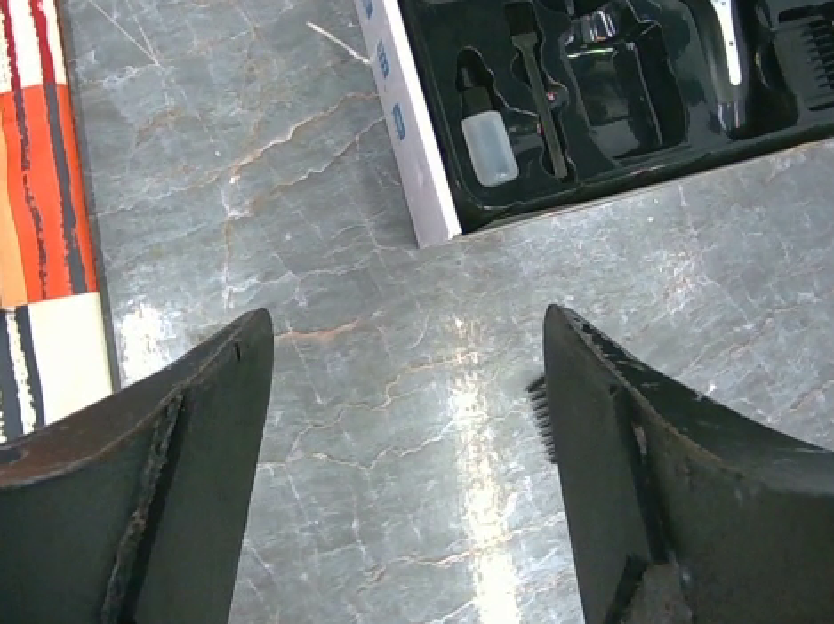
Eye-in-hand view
Is the left half of the image free of the clipper @ (x=717, y=6)? Return JSON.
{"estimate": "yes"}

If the photo were mistakenly rotated 180 degrees and then flipped left-to-right, which side of centre would the clipper @ (x=717, y=6) be on, left or right? Return JSON.
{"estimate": "right"}

